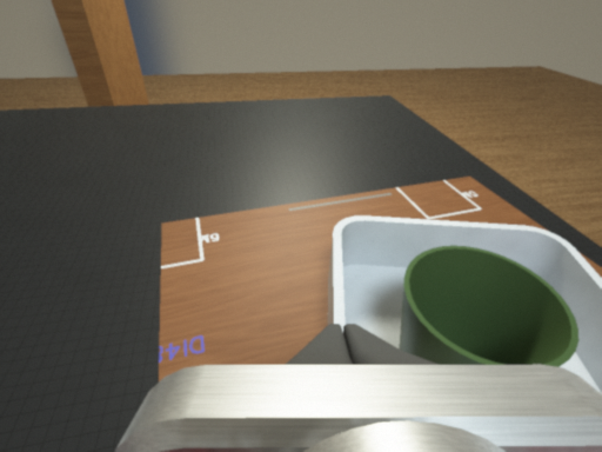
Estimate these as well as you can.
(1) Estimate depth: the spot at pixel (135, 293). Measure in centimetres. Reply in plain English.
Solution: Close to 29.0 centimeters.
(2) For the spot at pixel (577, 204) and the cup at (482, 311), whose distance to the camera is larger? Reply in plain English.
Solution: The spot at pixel (577, 204), by depth.
(3) From where the camera stands, is the spot at pixel (115, 14) or the spot at pixel (340, 171) closer? Reply in plain English.
Solution: The spot at pixel (340, 171), it seems.
